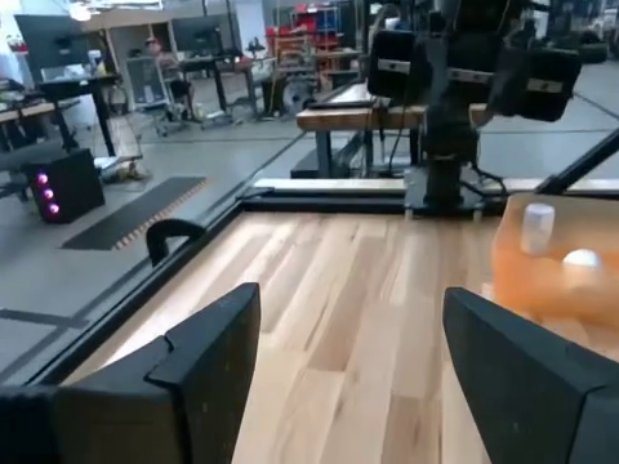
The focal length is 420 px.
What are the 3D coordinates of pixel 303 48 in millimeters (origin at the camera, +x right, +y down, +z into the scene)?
(-66, -2139, 4869)

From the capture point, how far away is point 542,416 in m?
0.07

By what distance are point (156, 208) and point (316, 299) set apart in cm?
316.5

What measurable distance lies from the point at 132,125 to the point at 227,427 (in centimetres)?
558.3

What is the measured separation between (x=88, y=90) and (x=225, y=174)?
1451 mm

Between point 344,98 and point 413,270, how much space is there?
61.29 inches

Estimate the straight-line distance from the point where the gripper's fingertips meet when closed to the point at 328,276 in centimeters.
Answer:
44.3

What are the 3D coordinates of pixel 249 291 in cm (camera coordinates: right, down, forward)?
(-1.4, 1.4, 10.1)

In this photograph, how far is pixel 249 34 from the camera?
5072mm

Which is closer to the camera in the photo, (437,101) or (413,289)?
(437,101)

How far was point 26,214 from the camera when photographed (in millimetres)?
3598

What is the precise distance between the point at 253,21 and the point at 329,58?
3.466ft

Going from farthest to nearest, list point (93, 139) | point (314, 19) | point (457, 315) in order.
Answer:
1. point (314, 19)
2. point (93, 139)
3. point (457, 315)

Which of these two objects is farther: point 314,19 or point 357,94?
point 314,19

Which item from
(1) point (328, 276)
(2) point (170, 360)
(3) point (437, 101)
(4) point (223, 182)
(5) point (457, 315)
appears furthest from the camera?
(4) point (223, 182)

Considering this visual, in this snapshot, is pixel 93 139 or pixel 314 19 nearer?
pixel 93 139

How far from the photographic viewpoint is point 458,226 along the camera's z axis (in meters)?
0.65

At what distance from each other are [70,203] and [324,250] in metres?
3.32

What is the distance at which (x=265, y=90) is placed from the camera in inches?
209.90

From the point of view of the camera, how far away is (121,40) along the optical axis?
4832mm

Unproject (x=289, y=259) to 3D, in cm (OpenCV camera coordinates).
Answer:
(-2.8, 4.0, 60.3)

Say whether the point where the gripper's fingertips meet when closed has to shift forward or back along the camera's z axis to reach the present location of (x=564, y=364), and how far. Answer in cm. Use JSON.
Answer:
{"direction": "back", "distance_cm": 4.5}

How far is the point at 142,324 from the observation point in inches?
19.51

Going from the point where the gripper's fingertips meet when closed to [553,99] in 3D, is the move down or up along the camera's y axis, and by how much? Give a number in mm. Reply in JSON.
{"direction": "up", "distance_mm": 146}

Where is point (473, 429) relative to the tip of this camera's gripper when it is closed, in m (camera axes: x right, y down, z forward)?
(0.116, 0.135, 0.211)

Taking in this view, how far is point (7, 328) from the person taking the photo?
2.06 metres

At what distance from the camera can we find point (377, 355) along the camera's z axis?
1.339ft
